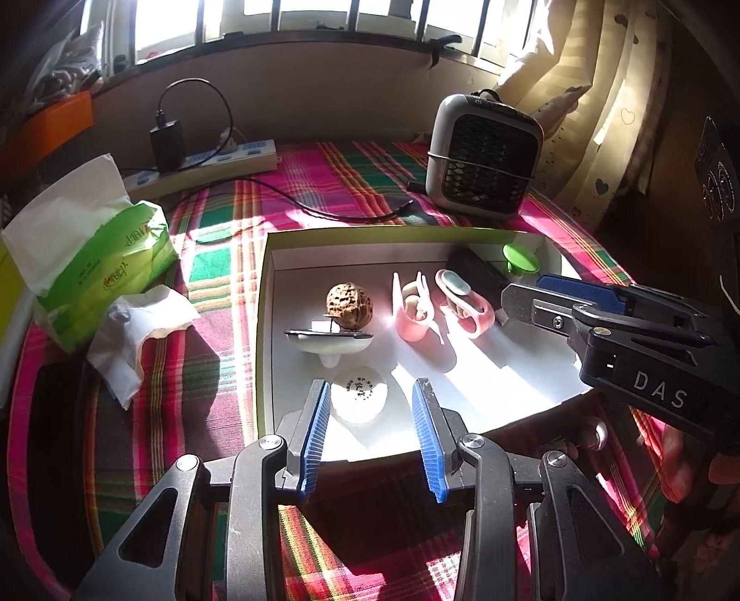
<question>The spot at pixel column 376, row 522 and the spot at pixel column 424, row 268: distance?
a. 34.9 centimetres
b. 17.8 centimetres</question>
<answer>b. 17.8 centimetres</answer>
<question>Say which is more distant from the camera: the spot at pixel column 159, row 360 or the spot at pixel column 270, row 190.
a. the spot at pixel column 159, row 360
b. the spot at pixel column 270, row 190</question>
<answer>b. the spot at pixel column 270, row 190</answer>
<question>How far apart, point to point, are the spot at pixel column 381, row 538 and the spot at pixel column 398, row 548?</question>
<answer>1.0 centimetres</answer>
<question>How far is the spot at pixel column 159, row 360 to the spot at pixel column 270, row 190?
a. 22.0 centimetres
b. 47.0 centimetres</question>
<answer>a. 22.0 centimetres</answer>
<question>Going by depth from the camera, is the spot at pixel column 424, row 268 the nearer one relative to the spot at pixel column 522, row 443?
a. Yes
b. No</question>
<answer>b. No</answer>
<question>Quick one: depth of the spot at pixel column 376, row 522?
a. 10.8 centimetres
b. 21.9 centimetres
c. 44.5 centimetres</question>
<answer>a. 10.8 centimetres</answer>
